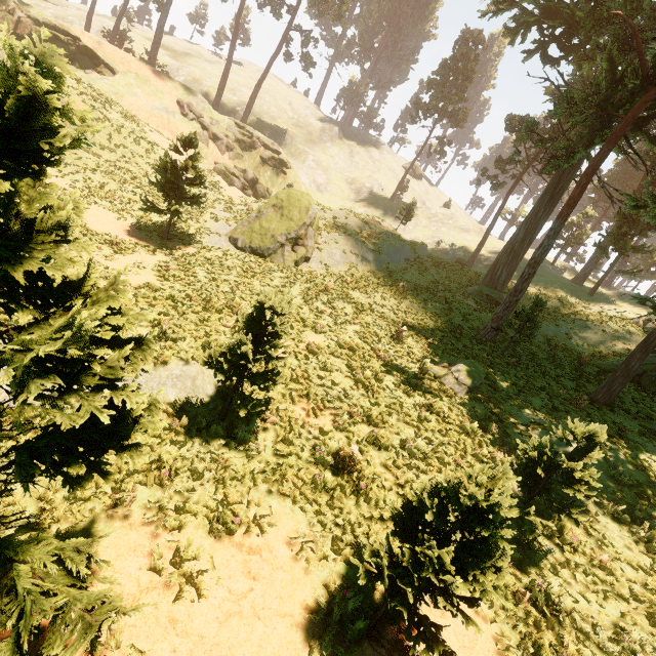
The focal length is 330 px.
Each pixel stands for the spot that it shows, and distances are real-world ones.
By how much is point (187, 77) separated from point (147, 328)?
2437 inches

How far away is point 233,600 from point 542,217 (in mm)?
29573

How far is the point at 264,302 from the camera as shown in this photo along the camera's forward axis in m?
7.00

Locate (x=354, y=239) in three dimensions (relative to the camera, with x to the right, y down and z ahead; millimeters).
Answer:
(1906, -6466, 23922)

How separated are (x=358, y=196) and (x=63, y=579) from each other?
57.7m

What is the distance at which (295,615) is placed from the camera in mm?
5277

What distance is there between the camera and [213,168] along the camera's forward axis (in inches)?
1483

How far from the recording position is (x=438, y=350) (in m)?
15.5

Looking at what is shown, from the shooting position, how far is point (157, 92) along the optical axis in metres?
35.6

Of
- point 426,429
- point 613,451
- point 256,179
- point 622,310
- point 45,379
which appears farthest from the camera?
point 256,179

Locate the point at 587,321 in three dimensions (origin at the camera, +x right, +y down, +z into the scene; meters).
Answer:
(20.84, -0.53, 26.31)

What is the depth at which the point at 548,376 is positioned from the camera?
1692cm

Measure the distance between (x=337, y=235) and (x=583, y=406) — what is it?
1724 centimetres

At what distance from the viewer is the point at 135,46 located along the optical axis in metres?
52.3

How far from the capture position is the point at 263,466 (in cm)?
741

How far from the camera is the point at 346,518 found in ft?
23.3

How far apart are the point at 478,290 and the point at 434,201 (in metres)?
56.3

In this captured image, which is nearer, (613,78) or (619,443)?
(619,443)

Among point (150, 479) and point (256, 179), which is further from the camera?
point (256, 179)

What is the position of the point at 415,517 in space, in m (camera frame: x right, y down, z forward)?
(1.37, 2.96, 5.13)

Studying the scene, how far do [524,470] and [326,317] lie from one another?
32.8 feet

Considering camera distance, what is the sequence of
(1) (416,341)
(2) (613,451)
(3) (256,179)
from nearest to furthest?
(2) (613,451) → (1) (416,341) → (3) (256,179)

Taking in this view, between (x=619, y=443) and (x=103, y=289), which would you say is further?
(x=619, y=443)
